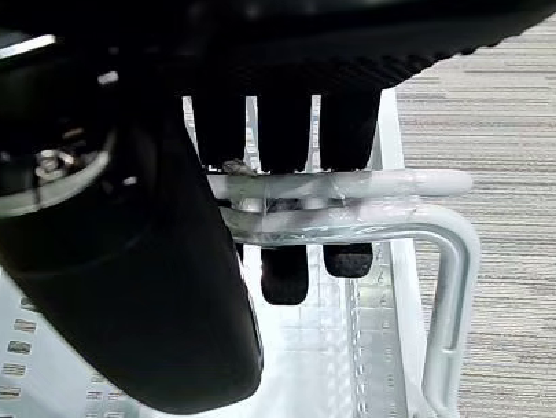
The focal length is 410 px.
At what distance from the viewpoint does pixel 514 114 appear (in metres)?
1.006

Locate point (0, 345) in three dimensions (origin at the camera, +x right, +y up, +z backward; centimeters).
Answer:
(-16.4, -8.1, -23.2)

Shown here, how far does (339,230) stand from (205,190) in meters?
0.034

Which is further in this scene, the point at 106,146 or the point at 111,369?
the point at 111,369

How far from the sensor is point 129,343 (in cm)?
6.7

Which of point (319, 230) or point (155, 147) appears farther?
point (319, 230)

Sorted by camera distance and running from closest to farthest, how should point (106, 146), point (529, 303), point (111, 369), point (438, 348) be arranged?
point (106, 146), point (111, 369), point (438, 348), point (529, 303)

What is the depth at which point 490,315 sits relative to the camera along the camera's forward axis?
0.700m

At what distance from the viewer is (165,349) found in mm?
70

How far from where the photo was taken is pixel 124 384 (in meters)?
0.078

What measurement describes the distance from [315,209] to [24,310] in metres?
0.235

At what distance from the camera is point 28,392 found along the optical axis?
0.249 metres

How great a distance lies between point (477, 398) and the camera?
2.037 feet

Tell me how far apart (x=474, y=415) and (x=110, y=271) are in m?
0.691

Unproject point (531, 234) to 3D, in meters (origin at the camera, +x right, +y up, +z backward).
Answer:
(0.465, -0.048, -0.799)

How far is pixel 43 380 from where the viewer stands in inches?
10.21

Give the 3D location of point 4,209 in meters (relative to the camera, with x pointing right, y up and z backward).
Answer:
(-0.033, 0.000, -0.048)

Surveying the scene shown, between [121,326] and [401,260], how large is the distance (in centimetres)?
18.8

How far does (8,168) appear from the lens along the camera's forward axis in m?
0.052

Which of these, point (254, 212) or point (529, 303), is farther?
point (529, 303)

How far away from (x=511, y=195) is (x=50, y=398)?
2.838 feet

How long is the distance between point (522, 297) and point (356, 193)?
0.757 m

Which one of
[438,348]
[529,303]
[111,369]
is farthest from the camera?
[529,303]
